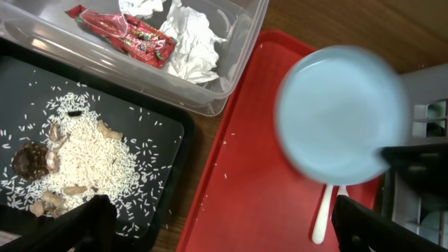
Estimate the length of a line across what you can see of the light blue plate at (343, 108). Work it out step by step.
Real size ~ 19.3 cm
Edge pixels: (342, 46), (342, 184)
Size in pixels = 184 - 46 = 138 px
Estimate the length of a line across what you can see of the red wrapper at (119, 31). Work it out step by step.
Real size ~ 4.5 cm
Edge pixels: (113, 44), (128, 15)
Size in pixels = sqrt((128 - 113)**2 + (44 - 15)**2) = 33 px
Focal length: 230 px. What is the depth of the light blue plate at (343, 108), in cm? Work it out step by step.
Depth = focal length * real size / size in pixels = 230 * 19.3 / 138 = 32.2 cm
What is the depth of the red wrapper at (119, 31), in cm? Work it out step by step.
Depth = focal length * real size / size in pixels = 230 * 4.5 / 33 = 31.4 cm
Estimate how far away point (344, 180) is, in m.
0.309
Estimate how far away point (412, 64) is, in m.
0.474
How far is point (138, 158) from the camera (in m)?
0.303
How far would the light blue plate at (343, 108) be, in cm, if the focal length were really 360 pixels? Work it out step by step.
Depth = focal length * real size / size in pixels = 360 * 19.3 / 138 = 50.3 cm
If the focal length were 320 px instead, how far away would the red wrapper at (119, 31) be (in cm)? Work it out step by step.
Depth = focal length * real size / size in pixels = 320 * 4.5 / 33 = 43.6 cm
